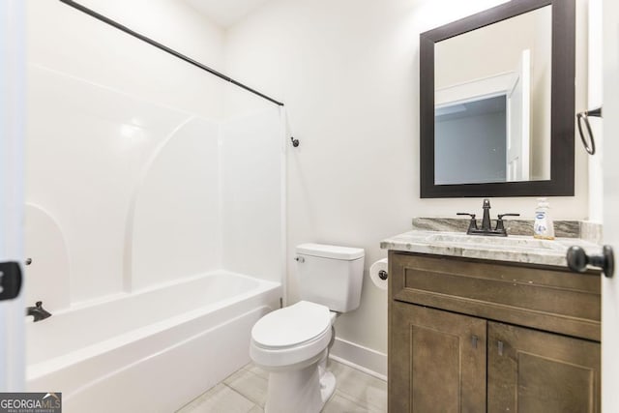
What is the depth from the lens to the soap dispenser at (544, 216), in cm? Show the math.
Edge pixels: (542, 198), (544, 239)
Physical span across the line of sight ≈ 17.8 cm
Span in the image = √((544 − 542)² + (239 − 198)²) = 41 px
Focal length ≈ 260 px
Depth = focal length × physical span ÷ span in the image = 260 × 17.8 ÷ 41 = 112.9 cm
